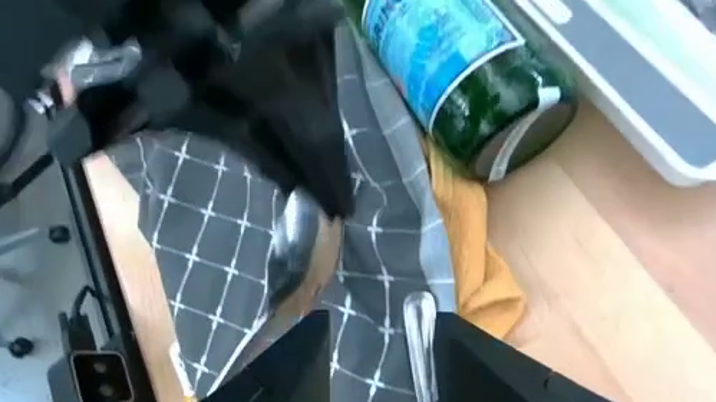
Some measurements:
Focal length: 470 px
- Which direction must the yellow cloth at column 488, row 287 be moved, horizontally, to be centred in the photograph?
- left
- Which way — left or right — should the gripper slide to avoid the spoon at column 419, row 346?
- left
